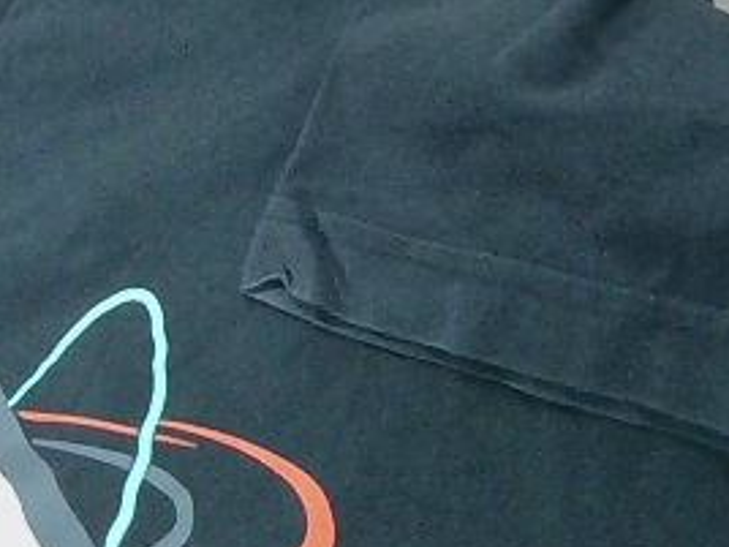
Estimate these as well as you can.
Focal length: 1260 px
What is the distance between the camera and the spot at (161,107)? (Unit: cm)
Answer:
35.7 centimeters
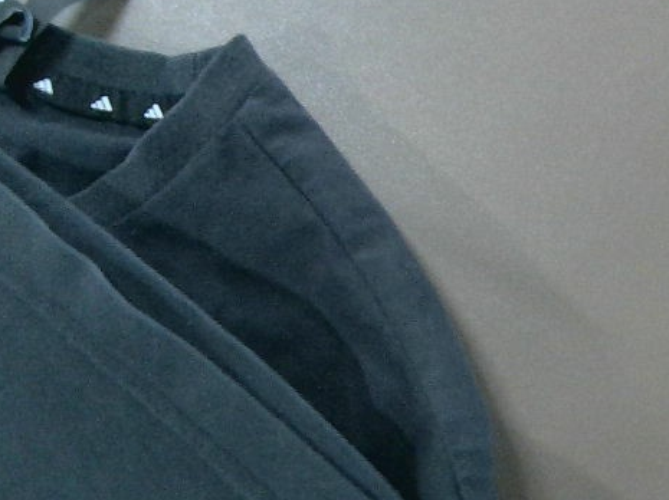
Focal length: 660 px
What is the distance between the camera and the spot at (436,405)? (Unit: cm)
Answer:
17.0 centimeters
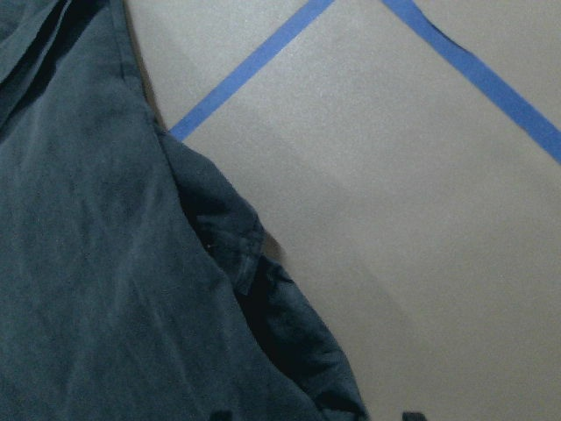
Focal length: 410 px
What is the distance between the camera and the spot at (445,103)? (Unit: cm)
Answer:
18.3 centimeters
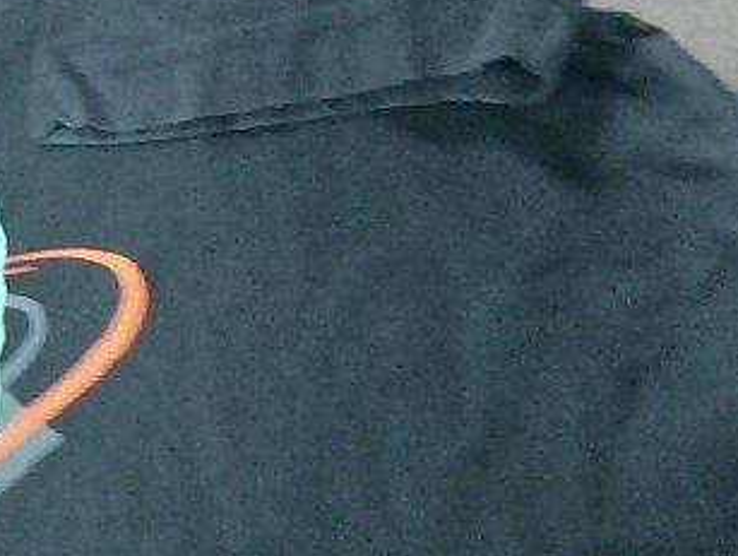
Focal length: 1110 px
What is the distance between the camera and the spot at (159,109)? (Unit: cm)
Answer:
33.8 centimeters
